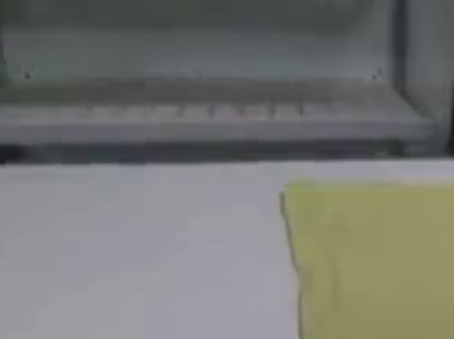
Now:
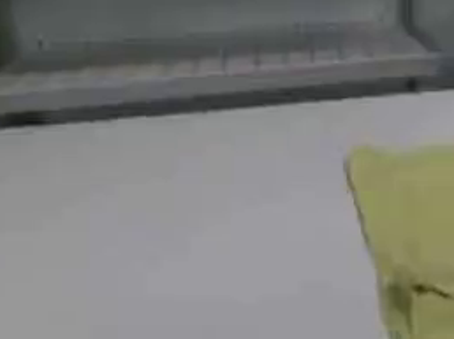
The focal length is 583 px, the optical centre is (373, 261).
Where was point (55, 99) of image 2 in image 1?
[33, 134]
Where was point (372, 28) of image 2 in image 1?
[364, 89]
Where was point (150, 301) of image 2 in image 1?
out of view
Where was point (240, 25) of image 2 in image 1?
[232, 74]
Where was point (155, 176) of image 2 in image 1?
[112, 229]
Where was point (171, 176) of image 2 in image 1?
[129, 230]
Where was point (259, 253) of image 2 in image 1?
[208, 327]
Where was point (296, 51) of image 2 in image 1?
[285, 104]
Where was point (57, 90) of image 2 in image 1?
[35, 125]
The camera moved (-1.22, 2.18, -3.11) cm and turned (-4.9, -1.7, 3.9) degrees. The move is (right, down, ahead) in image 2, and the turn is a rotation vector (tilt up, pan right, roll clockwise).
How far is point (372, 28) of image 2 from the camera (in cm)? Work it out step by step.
Same point in image 1: (364, 89)
Lens distortion: small
With the camera's turn undone = (364, 89) rotated by (4.9, 1.7, -3.9) degrees = (368, 34)
Disparity in y = 34 - 28 = 6 px, too small to triangulate
Estimated depth ≈ 135.3 cm
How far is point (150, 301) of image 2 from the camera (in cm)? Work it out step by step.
Same point in image 1: out of view, so can't triangulate
Estimated depth ≈ 35.3 cm
